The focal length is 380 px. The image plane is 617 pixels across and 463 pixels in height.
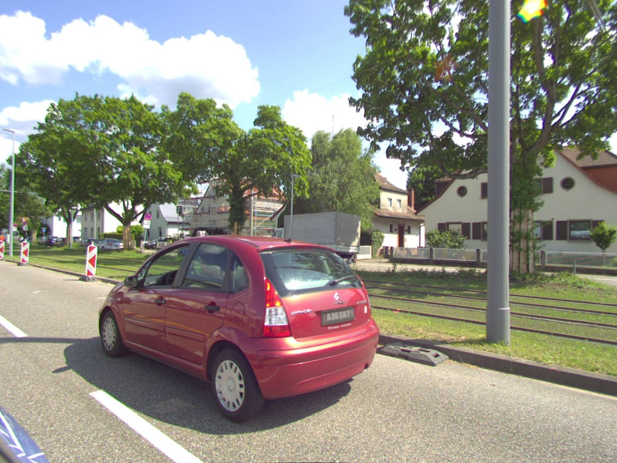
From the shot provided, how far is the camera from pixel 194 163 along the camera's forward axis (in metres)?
22.9

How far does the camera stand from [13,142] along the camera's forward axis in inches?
1058

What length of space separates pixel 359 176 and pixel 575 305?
2146 cm

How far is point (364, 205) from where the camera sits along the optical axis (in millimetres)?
28826

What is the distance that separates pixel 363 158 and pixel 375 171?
1585 millimetres

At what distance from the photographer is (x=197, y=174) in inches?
980

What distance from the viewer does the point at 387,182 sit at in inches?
1529

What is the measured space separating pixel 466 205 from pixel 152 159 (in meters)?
26.3

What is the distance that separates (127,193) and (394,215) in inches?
936

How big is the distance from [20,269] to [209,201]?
109 ft

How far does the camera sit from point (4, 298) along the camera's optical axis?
353 inches

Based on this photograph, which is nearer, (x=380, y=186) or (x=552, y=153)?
(x=552, y=153)

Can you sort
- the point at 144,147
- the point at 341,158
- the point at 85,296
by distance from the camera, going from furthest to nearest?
the point at 144,147
the point at 341,158
the point at 85,296

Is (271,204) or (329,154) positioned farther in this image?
(271,204)

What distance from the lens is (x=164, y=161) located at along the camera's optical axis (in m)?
38.5

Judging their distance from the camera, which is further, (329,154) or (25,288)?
(329,154)

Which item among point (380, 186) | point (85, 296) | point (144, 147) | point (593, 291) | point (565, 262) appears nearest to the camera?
point (85, 296)

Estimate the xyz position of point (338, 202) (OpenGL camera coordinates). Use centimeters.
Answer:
(221, 206, -2833)

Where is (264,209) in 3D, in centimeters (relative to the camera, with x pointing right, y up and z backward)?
(-534, 266, -4719)

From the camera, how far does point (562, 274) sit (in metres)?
18.1

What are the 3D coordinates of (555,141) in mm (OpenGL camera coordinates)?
(10657, 3788, -16542)

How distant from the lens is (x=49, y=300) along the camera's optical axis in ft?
29.1

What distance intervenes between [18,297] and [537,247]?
1547 cm
